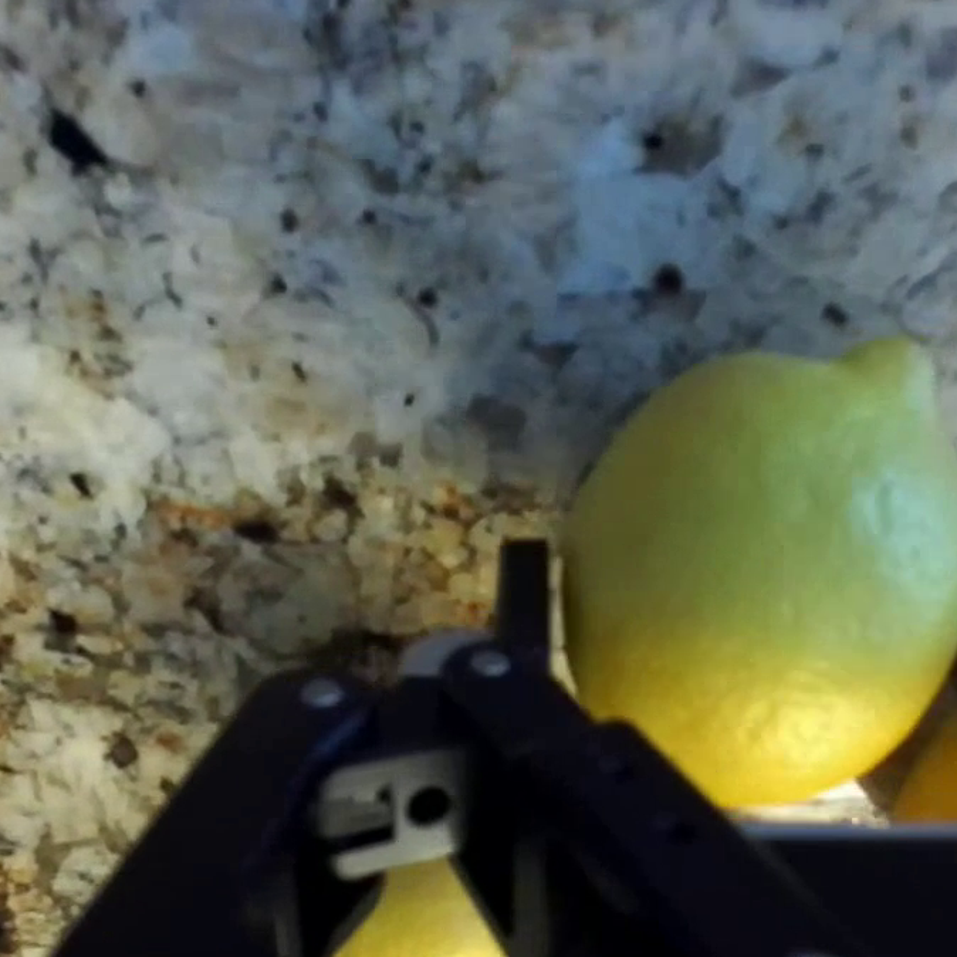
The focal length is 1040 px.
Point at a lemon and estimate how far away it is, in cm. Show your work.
Location: (774, 516)
Edge pixels: (748, 354), (794, 800)
Size in the image = √((794 - 748)² + (800 - 354)²) = 448 px
Actual size ≈ 6.1 cm
Depth = focal length × actual size / size in the image = 1040 × 6.1 / 448 = 14.2 cm
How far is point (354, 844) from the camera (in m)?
0.115
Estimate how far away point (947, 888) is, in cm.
9.0
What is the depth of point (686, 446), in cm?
14.0
